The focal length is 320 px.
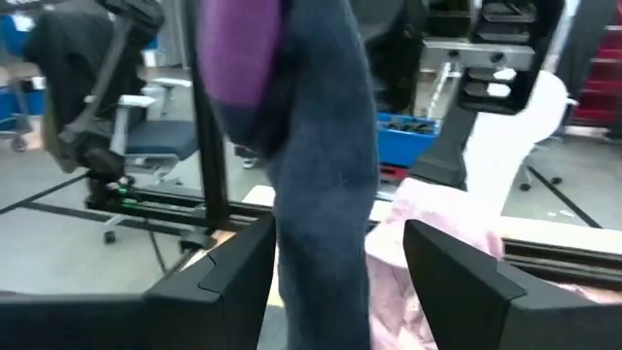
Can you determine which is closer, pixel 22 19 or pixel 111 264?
pixel 111 264

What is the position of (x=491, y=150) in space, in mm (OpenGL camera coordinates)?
(862, 133, -1510)

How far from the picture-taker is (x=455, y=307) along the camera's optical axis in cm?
7.6

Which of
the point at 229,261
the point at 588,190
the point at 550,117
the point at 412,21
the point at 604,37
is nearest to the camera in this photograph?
the point at 229,261

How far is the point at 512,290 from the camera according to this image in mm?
62

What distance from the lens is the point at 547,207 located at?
2166 mm

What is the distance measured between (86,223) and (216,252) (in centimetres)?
220.4

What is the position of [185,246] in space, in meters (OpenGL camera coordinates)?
(-0.210, -0.113, -0.519)

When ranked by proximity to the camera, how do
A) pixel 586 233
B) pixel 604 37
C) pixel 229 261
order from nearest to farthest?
1. pixel 229 261
2. pixel 586 233
3. pixel 604 37

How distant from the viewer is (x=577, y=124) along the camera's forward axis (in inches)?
138.64

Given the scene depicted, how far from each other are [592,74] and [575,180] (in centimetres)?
154.1

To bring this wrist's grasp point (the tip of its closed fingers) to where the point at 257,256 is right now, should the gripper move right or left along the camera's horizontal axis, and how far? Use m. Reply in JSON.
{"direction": "left", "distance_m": 0.024}

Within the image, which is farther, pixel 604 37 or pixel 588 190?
pixel 604 37

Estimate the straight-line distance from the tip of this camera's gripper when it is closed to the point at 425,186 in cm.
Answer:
34.5

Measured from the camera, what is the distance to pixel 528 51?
5.87 inches

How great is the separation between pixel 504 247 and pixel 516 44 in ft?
1.477

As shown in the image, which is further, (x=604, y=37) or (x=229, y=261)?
(x=604, y=37)

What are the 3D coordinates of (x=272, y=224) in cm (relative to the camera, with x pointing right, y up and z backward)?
(-1.2, -1.4, -9.8)

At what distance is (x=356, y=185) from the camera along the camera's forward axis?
0.095 metres

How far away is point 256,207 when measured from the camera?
0.597 m

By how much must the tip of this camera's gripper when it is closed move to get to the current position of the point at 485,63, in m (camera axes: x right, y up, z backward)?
(0.077, 0.076, -0.049)

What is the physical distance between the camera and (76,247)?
1632 mm

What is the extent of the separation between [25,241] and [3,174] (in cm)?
117.9

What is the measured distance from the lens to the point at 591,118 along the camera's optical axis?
11.297ft

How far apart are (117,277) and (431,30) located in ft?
5.561

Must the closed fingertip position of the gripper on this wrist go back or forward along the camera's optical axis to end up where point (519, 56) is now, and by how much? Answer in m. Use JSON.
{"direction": "forward", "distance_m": 0.042}

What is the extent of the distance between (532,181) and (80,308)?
3.077 meters
